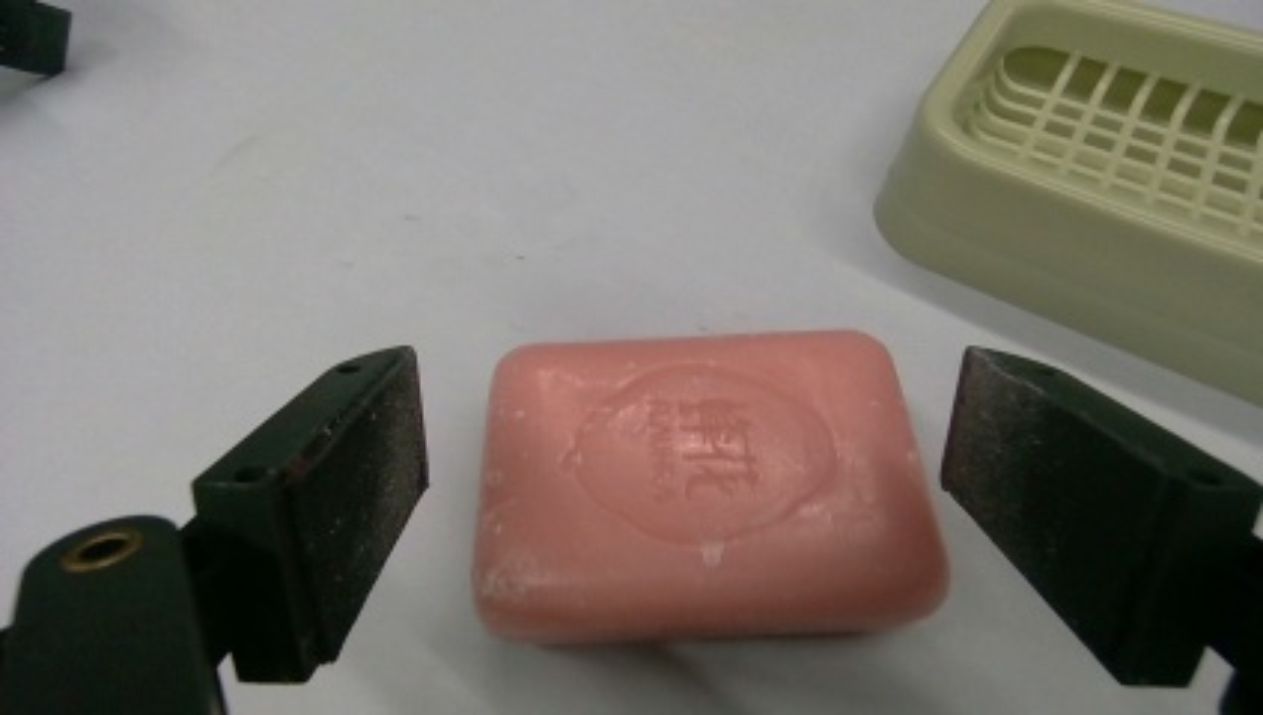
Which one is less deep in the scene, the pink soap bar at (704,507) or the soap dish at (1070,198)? The pink soap bar
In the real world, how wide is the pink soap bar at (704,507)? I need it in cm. 5.1 cm
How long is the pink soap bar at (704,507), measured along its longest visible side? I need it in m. 0.075 m
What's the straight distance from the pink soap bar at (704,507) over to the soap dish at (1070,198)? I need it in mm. 103 mm
